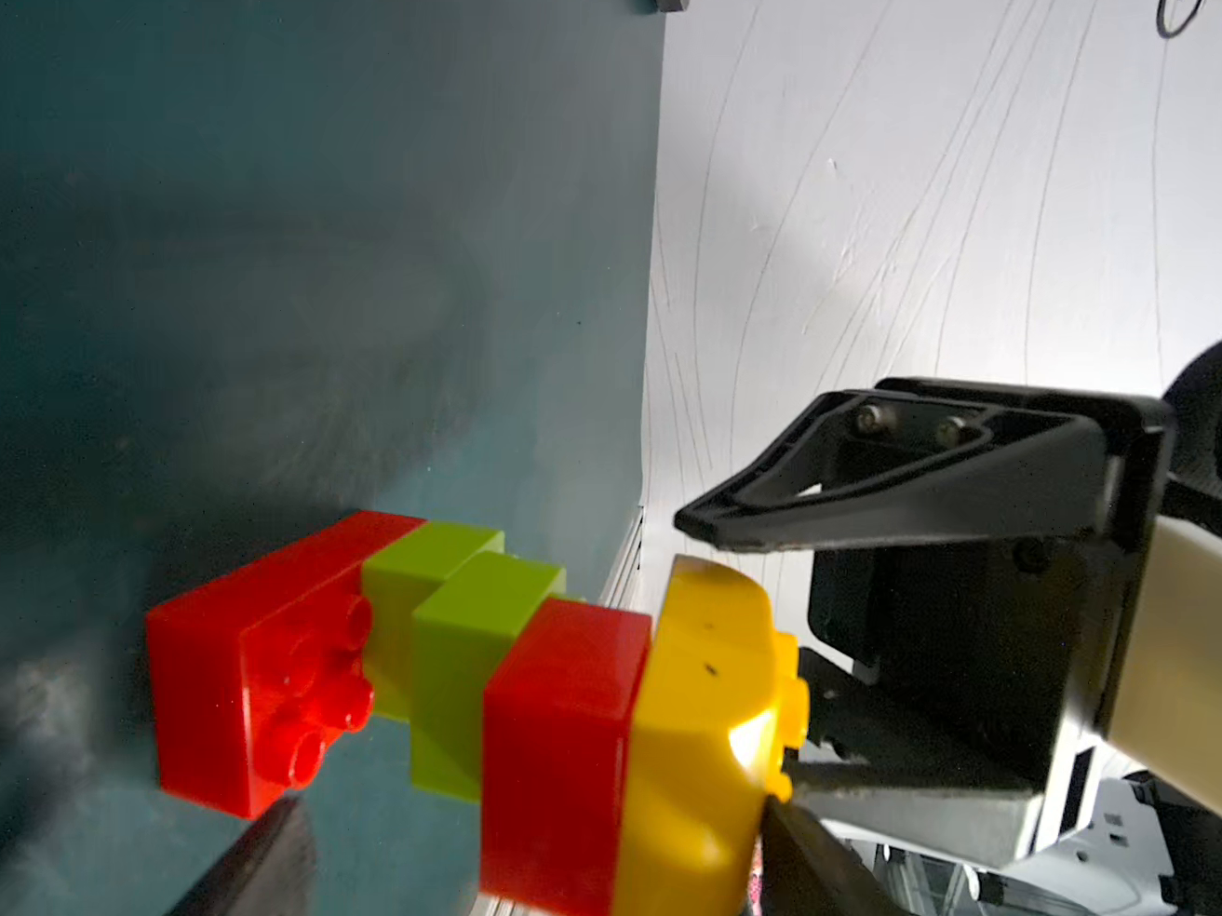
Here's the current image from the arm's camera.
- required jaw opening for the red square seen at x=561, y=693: 1.8 cm
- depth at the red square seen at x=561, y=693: 8.0 cm
